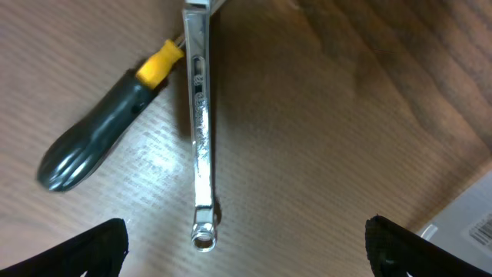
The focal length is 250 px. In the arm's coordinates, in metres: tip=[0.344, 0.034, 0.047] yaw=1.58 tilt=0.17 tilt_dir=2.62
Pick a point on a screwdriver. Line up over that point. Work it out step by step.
Screwdriver: at (78, 152)
Where the gripper would land: (237, 163)
Offset right in the picture: about -0.082 m
Offset up in the picture: about 0.015 m
Picture right, in the arm's axes = (cos(yaw), sin(yaw)) = (cos(1.58), sin(1.58)) = (-0.009, 1.000)
Picture up, in the arm's axes = (-sin(yaw), cos(yaw)) = (-1.000, -0.009)
Move = offset right * picture right + offset up * picture up = -0.082 * (-0.009, 1.000) + 0.015 * (-1.000, -0.009) = (-0.014, -0.082) m
New position = tip + move = (0.344, 0.034) + (-0.014, -0.082) = (0.330, -0.048) m
Distance to move = sqrt((-0.014)^2 + (-0.082)^2) = 0.083 m
Lined up before moving (within 0.02 m)? 0.083 >= 0.02, so no
